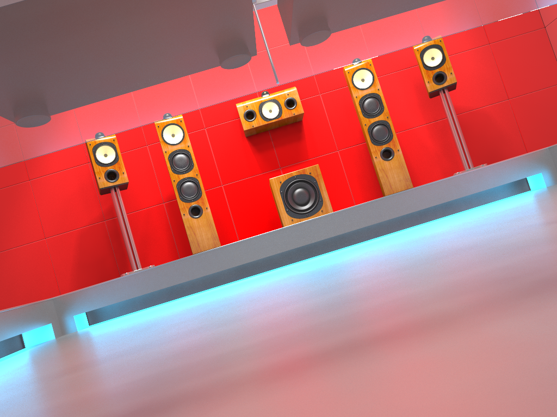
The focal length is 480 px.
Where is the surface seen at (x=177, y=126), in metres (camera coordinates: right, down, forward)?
(-0.73, -0.59, 3.45)

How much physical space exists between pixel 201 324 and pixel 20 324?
5.68ft

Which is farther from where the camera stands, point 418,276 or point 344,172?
point 344,172

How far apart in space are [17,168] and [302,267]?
8.95ft

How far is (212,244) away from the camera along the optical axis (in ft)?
11.1

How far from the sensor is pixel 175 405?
25.3 inches

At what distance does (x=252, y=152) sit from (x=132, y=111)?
3.12m

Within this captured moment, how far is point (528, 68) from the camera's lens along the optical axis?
13.3 ft

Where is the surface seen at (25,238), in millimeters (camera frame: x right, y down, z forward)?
(-2058, 241, 3920)

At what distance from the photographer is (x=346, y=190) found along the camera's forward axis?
13.0 feet

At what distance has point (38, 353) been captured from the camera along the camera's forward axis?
2262mm

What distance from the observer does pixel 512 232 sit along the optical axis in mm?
1385

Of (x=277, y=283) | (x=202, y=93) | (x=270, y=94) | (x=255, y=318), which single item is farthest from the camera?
(x=270, y=94)

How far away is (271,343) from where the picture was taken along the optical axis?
0.85 metres

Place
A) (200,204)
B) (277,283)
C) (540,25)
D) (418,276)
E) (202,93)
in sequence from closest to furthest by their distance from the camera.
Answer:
(202,93) < (418,276) < (277,283) < (200,204) < (540,25)

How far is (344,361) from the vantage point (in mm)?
607

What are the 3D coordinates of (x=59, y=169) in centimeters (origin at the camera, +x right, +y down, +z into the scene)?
(-180, -32, 396)

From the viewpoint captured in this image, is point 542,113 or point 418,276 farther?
point 542,113

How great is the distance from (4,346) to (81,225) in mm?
1320

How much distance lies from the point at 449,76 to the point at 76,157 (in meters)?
2.98

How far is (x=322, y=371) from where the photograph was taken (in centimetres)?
59

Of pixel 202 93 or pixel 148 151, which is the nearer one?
pixel 202 93

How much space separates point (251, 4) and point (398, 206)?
2.69 m
